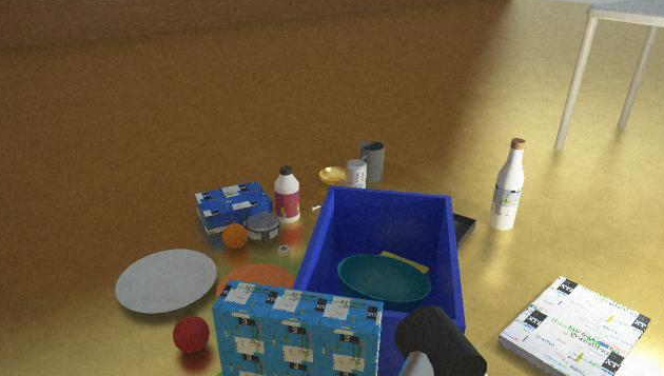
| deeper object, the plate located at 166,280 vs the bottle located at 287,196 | bottle |
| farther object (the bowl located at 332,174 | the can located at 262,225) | bowl |
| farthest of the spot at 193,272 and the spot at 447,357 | spot at 193,272 |
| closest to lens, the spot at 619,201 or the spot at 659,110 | spot at 619,201 |
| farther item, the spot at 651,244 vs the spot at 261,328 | spot at 651,244 |
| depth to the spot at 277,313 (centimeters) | 53 |
